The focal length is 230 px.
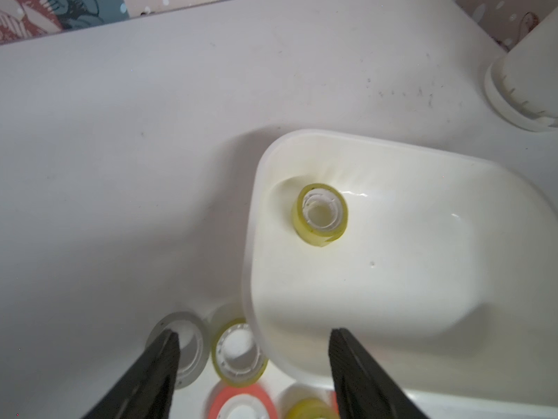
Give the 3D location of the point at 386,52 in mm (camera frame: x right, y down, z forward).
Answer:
(152, -212, 353)

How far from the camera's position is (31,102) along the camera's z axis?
224 mm

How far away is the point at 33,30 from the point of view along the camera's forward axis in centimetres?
27.2

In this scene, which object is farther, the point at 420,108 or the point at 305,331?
the point at 420,108

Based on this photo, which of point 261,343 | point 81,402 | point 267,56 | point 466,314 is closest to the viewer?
point 261,343

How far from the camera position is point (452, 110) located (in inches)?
13.13

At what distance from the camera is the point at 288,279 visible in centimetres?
21.3

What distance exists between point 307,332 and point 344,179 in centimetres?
13.8

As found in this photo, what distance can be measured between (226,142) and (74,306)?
0.194 m

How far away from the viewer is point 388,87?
328 mm

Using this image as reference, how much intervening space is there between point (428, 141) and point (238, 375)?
0.315 m

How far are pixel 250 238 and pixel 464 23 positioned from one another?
20.21 inches

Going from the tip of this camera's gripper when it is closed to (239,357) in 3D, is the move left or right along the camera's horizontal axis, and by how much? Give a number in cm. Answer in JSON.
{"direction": "left", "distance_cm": 2.3}

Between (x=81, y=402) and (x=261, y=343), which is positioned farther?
(x=81, y=402)

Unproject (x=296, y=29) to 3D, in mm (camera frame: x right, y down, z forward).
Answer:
(23, -243, 338)

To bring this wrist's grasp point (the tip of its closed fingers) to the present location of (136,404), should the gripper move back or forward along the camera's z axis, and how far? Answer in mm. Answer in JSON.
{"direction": "back", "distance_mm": 35}

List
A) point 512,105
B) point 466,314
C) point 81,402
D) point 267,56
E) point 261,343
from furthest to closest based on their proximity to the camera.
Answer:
point 512,105, point 267,56, point 466,314, point 81,402, point 261,343

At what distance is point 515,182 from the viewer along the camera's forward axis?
8.68 inches

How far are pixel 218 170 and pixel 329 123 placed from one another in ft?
0.473

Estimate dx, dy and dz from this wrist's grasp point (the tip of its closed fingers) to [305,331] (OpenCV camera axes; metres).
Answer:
(0.030, 0.047, 0.106)

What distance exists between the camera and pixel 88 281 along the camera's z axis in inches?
7.15

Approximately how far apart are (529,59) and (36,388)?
1.867 ft

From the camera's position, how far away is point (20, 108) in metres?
0.219

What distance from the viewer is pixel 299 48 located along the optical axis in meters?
0.325

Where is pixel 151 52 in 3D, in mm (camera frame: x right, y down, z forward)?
(-161, -185, 276)

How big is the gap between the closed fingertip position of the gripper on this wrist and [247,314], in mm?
45

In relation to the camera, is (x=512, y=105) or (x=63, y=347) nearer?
(x=63, y=347)
